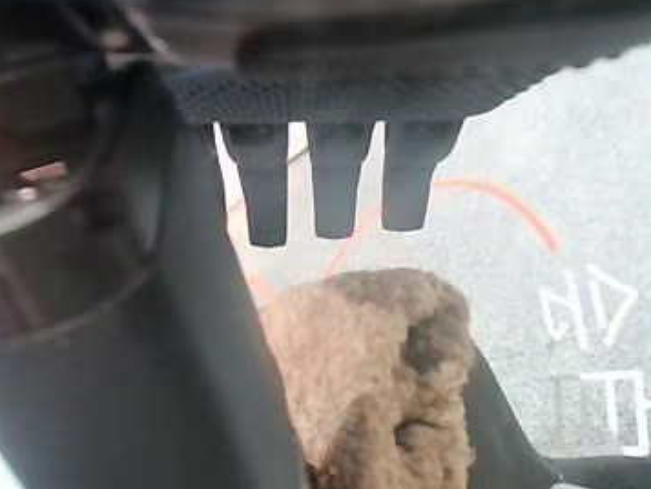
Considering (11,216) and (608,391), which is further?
(608,391)

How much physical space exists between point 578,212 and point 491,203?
32mm

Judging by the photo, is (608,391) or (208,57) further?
(608,391)

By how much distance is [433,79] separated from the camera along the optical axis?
6.5cm

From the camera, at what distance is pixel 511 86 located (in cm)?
6.8

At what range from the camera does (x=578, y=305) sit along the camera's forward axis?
0.156 m

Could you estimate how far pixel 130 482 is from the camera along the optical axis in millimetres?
62

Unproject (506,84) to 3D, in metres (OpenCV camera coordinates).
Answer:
(0.021, -0.019, 0.067)

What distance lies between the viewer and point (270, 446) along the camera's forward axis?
0.238 ft

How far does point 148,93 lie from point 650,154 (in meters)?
0.152

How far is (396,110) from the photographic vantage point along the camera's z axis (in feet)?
0.252

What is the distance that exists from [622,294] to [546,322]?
0.067 ft

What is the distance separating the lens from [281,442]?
0.076 meters

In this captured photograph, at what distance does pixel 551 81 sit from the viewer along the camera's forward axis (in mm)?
200

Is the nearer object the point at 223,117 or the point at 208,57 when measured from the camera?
the point at 208,57

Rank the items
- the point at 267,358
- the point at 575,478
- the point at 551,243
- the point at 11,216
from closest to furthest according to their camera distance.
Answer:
the point at 11,216, the point at 267,358, the point at 575,478, the point at 551,243

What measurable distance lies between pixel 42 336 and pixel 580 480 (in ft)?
0.425

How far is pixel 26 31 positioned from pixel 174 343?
0.033 meters

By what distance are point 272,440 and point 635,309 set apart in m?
0.113

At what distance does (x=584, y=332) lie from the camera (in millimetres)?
151

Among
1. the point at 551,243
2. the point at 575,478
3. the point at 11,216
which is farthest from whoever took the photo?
the point at 551,243

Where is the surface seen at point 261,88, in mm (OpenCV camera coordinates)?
(-8, -19, 68)

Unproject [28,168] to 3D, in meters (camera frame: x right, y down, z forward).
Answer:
(-0.029, -0.007, 0.053)
